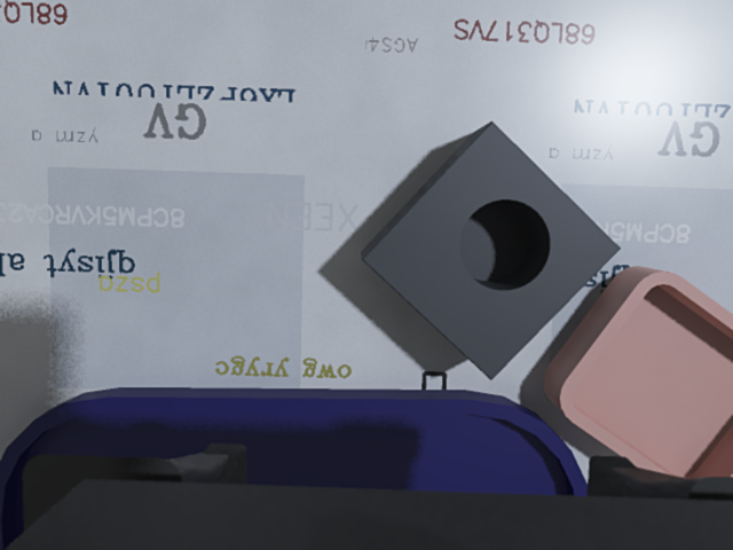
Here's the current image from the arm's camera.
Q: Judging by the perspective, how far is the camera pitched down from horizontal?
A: around 83 degrees
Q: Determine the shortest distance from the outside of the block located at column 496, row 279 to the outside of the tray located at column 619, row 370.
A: around 1.7 centimeters
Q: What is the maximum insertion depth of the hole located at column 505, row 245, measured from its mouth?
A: around 2.6 centimeters
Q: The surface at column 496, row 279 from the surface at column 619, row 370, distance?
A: around 5.9 centimeters
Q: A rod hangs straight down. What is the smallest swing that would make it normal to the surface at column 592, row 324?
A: around 90 degrees
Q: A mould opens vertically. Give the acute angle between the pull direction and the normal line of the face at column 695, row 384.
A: around 0 degrees
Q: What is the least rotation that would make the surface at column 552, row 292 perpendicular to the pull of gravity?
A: around 0 degrees
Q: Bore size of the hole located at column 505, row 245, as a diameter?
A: around 2.9 centimeters
